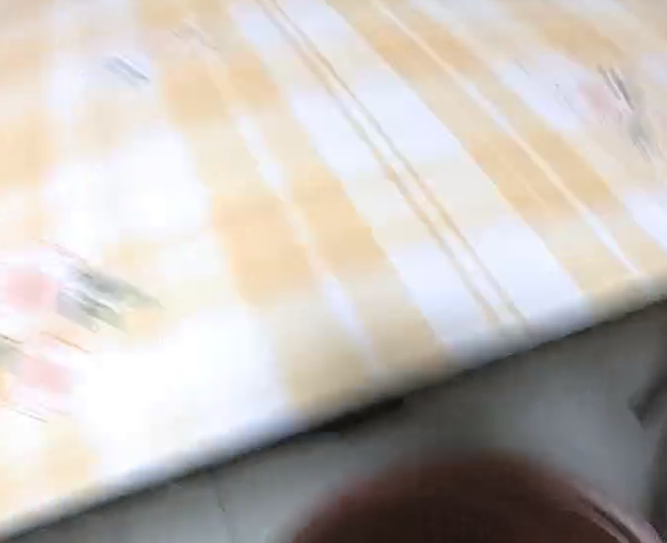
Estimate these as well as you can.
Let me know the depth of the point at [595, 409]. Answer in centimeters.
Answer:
71.0 centimeters
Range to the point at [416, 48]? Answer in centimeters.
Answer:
30.4 centimeters
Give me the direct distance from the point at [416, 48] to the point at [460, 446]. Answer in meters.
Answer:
0.506 meters
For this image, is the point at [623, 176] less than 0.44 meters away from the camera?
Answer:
yes
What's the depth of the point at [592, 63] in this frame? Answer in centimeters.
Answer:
31.0 centimeters
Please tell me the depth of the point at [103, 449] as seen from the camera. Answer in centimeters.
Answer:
15.8 centimeters
